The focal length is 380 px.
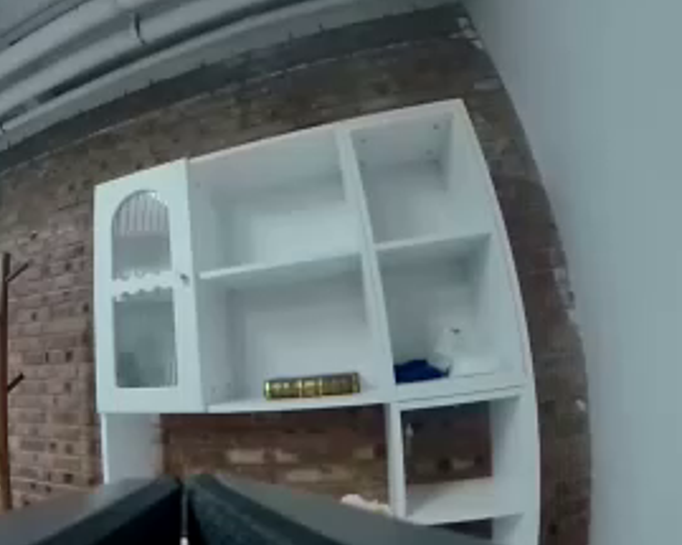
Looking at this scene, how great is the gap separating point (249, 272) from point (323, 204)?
370 mm

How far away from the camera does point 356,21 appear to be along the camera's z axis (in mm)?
1430

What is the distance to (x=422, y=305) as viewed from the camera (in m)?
1.076

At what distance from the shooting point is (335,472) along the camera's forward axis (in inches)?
41.42

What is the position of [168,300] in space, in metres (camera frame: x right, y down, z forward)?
(-0.403, 0.067, 0.846)

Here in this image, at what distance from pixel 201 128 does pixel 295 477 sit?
4.094 ft

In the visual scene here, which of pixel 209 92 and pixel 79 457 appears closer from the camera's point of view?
pixel 79 457

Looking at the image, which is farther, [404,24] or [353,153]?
[404,24]

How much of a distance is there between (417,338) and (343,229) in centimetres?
35.9

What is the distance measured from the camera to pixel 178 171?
0.921 meters

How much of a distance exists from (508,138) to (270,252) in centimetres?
86.3

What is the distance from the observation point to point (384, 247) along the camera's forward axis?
0.873m

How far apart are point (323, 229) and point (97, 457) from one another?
1.085 m

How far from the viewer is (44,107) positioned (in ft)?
4.039

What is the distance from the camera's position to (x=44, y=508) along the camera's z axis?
0.060 m

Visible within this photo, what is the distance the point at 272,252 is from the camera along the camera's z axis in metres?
1.123

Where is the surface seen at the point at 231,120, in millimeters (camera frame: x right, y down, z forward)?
(-369, -569, 1333)

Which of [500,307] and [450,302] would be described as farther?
[450,302]

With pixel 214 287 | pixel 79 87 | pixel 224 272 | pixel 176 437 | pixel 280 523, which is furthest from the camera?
pixel 79 87

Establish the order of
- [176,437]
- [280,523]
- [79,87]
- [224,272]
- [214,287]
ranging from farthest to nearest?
1. [79,87]
2. [176,437]
3. [214,287]
4. [224,272]
5. [280,523]

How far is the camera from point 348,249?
882 mm

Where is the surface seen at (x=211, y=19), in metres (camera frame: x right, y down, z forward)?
(-0.377, -0.891, 1.151)

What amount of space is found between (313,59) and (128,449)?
148.0 centimetres
